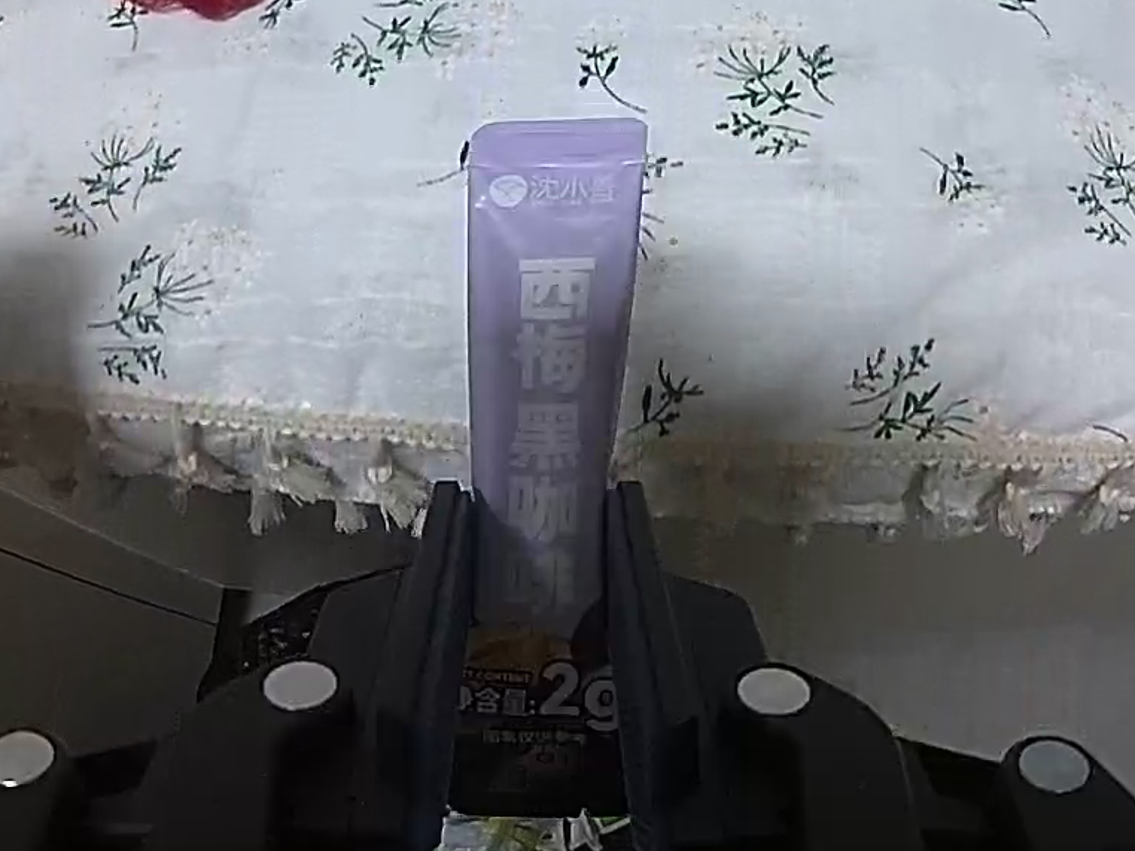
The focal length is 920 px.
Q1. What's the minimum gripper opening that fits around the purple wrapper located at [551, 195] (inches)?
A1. Probably around 0.9 in.

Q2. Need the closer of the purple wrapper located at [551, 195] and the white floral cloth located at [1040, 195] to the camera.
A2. The purple wrapper, by the look of it.

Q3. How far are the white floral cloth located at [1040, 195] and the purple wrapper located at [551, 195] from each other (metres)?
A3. About 0.174 m apart.

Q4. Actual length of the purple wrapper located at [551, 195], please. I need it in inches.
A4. 3.0 in.

